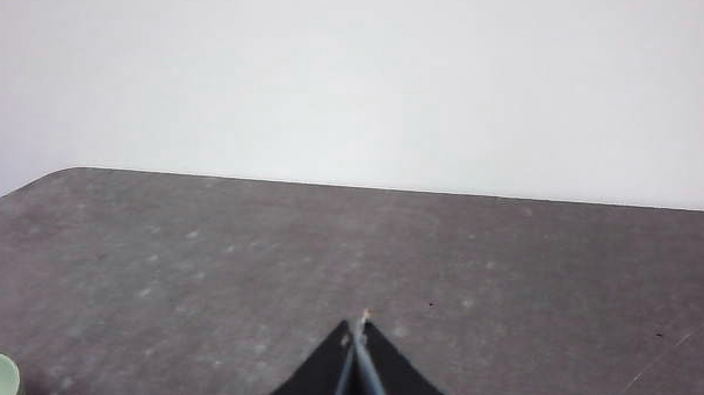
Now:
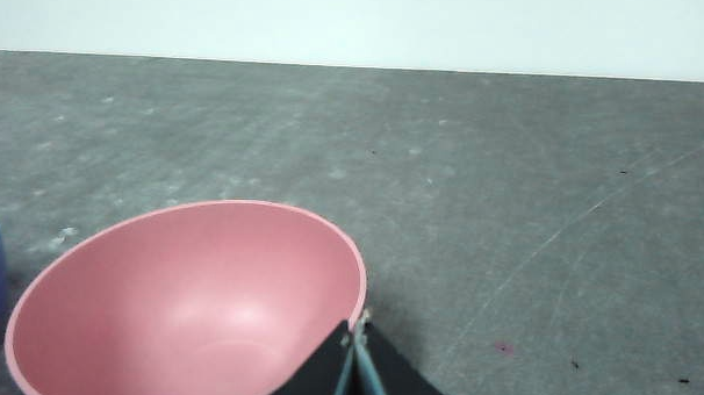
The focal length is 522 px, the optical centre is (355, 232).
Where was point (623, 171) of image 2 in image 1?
[660, 334]
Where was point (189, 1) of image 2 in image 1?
[258, 134]
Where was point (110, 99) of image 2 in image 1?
[194, 233]
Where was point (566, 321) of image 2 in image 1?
out of view
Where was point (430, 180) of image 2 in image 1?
[484, 341]
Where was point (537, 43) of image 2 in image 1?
[575, 174]
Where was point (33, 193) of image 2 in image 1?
[143, 352]
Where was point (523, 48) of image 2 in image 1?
[562, 178]
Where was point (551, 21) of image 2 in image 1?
[588, 156]
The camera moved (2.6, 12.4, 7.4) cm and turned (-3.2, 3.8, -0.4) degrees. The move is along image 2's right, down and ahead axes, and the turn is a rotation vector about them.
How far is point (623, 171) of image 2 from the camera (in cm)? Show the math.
Same point in image 1: (660, 334)
Lens distortion: small
Without the rotation = (660, 334) rotated by (3.2, -3.8, 0.4) degrees = (612, 303)
Shift in y = 303 - 171 = 132 px
Pixels from centre = 303 - 232 = 71 px
Depth = (focal length × move down - pixels from centre × move ahead) / shift = (522 × 12.4 - 71 × 7.4) / 132 = (6472.8 - 525.4) / 132 = 5947.4 / 132 = 45.1 cm
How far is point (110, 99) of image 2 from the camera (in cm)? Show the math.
Same point in image 1: (194, 233)
Lens distortion: small
Without the rotation = (194, 233) rotated by (3.2, -3.8, 0.4) degrees = (155, 202)
Shift in y = 202 - 99 = 103 px
Pixels from centre = 202 - 232 = -30 px
Depth = (focal length × move down - pixels from centre × move ahead) / shift = (522 × 12.4 - (-30) × 7.4) / 103 = (6472.8 - (-222)) / 103 = 6694.8 / 103 = 65.0 cm
